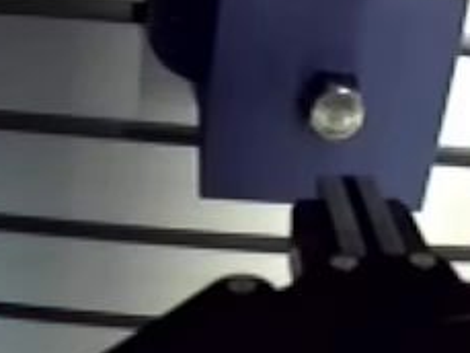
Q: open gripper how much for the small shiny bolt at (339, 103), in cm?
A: 1.6 cm
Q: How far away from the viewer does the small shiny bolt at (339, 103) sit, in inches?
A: 9.1 in
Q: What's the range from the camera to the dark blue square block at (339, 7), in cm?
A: 22.3 cm
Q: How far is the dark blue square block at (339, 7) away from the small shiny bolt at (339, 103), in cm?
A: 2.9 cm
